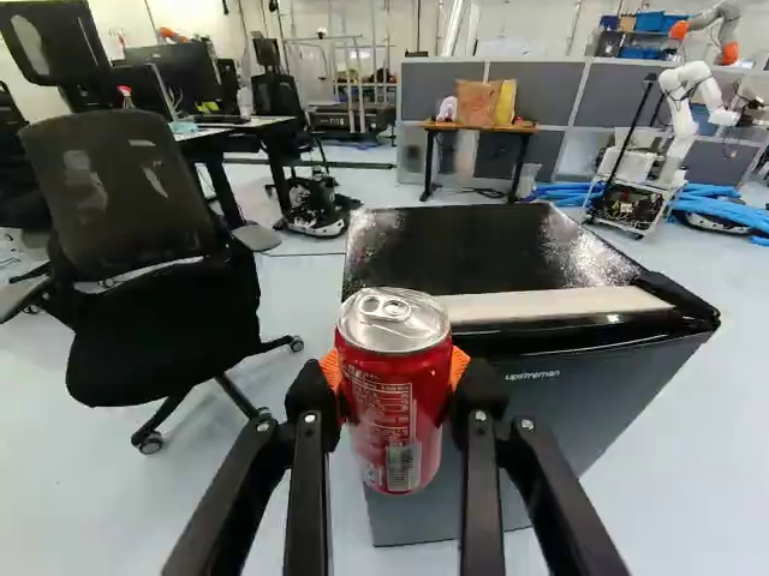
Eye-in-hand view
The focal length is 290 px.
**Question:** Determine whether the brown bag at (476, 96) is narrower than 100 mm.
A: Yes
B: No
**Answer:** B

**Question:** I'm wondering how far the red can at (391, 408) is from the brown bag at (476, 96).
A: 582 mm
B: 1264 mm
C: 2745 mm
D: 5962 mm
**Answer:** C

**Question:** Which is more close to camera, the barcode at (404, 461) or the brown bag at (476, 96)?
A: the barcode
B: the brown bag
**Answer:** A

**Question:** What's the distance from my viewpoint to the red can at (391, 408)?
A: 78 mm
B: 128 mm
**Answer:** B

